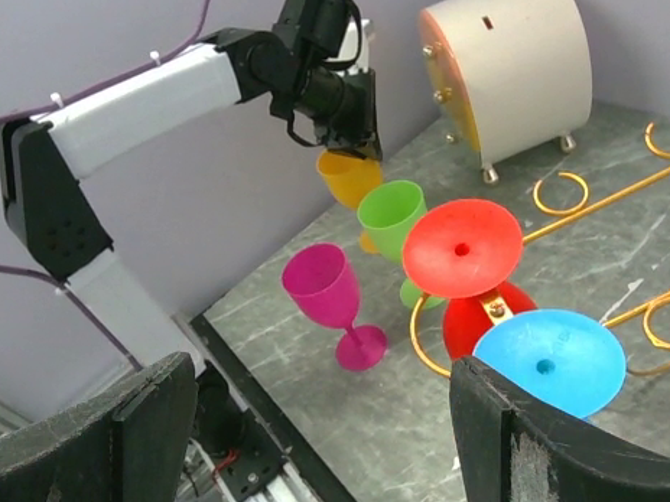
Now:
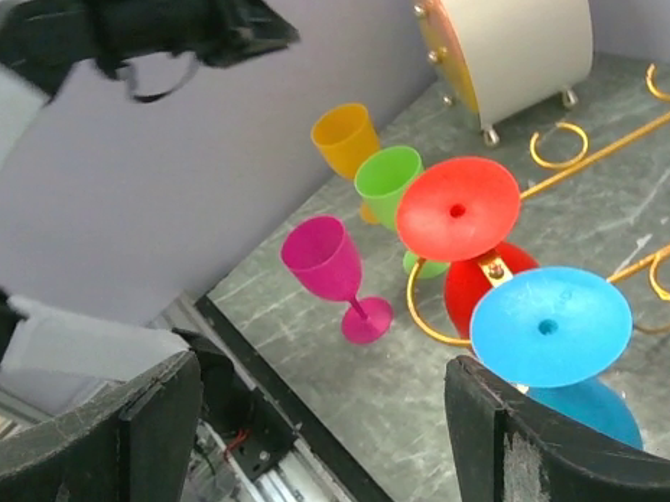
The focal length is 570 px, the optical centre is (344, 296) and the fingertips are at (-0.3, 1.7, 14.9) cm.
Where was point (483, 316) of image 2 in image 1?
[483, 352]
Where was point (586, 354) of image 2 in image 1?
[582, 395]
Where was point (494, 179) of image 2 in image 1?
[499, 222]
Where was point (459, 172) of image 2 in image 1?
[465, 213]
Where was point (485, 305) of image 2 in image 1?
[487, 341]
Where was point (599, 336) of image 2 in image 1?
[594, 379]
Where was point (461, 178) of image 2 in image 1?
[467, 218]
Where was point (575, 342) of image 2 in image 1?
[571, 382]
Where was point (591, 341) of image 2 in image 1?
[586, 382]
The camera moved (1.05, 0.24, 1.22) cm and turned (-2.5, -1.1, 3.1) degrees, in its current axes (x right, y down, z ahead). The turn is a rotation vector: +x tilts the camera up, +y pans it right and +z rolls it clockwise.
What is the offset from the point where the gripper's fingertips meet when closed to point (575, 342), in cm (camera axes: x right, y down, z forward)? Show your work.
Same point in image 1: (571, 382)
Lens distortion: small
With the camera's turn undone = (571, 382) rotated by (2.5, 1.1, -3.1) degrees = (586, 345)
Disparity in x = 586 - 575 = 11 px
Pixels from centre = 586 - 344 = 242 px
Depth = (focal length × move right - pixels from centre × move ahead) / disparity = (570 × 1.05 - 242 × 1.22) / 11 = (598.5 - 295.24) / 11 = 303.26 / 11 = 27.6 cm
Right of the camera = (x - centre x) × depth / focal length = (575 - 344) × 27.6 / 570 = 11.2 cm
Down from the camera = (y - centre y) × depth / focal length = (342 - 296) × 27.6 / 570 = 2.2 cm
From the fingertips = (right, down, depth) - fingertips = (11.2, 2.2, 27.6) - (-0.3, 1.7, 14.9) = (11.5, 0.5, 12.7) cm
Would the fingertips close on that exact spot? no
